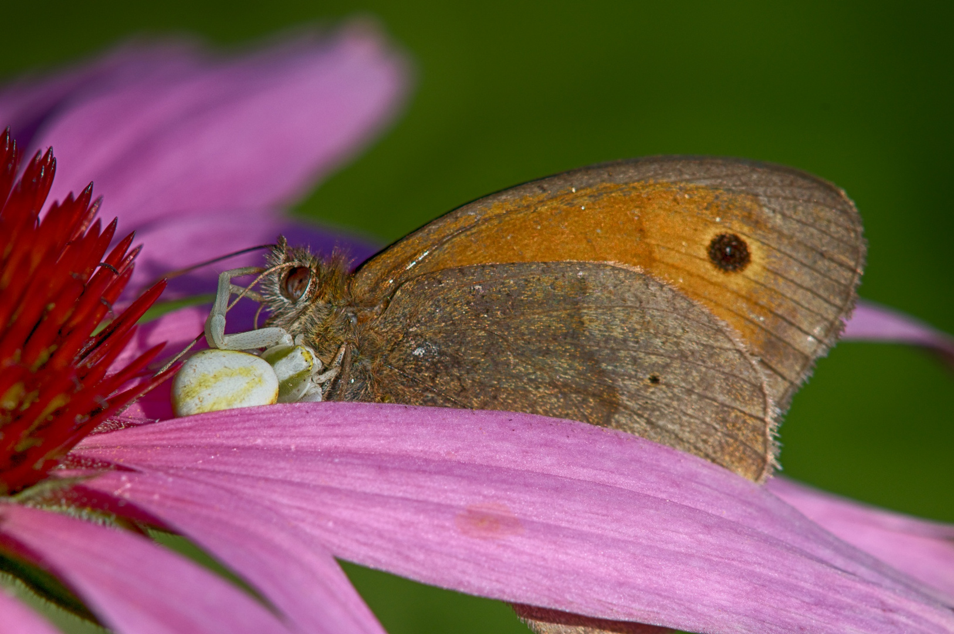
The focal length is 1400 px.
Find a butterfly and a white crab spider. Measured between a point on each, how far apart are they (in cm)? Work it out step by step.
Butterfly: pixel (588, 304), depth ≈ 5.7 cm
White crab spider: pixel (247, 365), depth ≈ 5.3 cm
Offset in the image plane ≈ 1.3 cm
Depth offset = 5.7 - 5.3 = 0.4 cm
Total distance = √(offset in the image plane² + depth offset²) = √(1.3² + 0.4²) = 1.4 cm
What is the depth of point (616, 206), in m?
0.06
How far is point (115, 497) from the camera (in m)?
0.05
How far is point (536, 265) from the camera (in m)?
0.06
